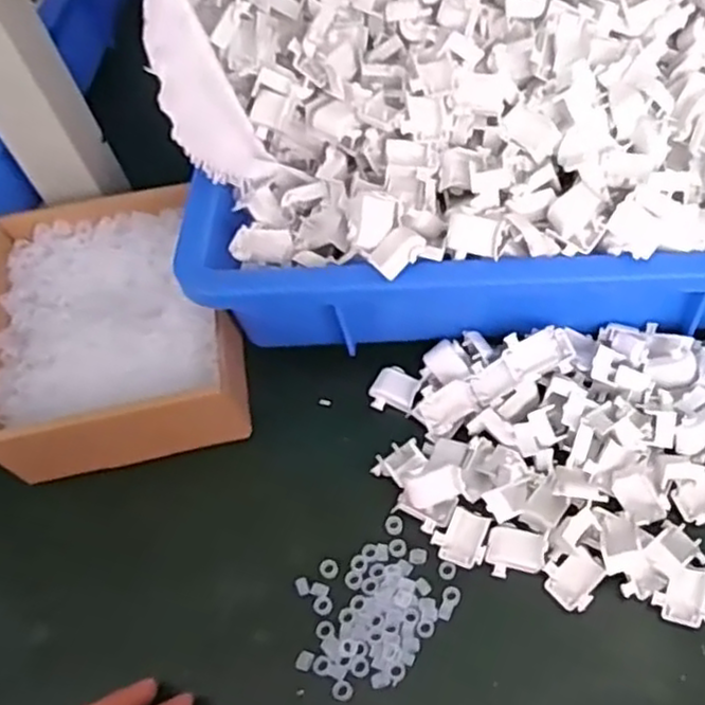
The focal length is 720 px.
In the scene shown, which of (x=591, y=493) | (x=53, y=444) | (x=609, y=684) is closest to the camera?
(x=609, y=684)

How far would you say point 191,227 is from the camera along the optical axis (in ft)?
1.448

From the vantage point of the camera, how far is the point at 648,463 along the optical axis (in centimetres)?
38.1

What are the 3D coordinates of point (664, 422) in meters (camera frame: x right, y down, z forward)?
(0.175, 0.039, 0.379)

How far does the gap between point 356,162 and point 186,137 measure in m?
0.091

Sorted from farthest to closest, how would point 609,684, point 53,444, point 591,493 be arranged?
point 53,444 > point 591,493 > point 609,684

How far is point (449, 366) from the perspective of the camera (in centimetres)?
43.7

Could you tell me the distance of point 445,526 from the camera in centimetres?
38.8

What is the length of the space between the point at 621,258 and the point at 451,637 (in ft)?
0.720

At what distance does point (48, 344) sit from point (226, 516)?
5.91 inches

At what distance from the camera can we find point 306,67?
0.425 meters

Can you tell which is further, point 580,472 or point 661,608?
point 580,472

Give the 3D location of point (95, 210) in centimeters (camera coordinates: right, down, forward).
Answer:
(-15.7, -8.8, 51.7)

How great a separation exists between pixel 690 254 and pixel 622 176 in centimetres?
5.7

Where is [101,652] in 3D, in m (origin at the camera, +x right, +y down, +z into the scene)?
(-0.125, 0.155, 0.391)

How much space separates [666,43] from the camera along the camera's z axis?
0.424 meters

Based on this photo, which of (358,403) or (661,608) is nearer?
(661,608)

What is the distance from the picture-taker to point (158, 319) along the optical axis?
0.464 m

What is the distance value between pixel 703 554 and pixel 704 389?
3.77 inches

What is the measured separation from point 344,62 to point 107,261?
194 mm

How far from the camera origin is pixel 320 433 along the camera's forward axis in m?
0.444

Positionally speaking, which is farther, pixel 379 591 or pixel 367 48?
pixel 367 48

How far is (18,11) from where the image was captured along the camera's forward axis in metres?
0.461
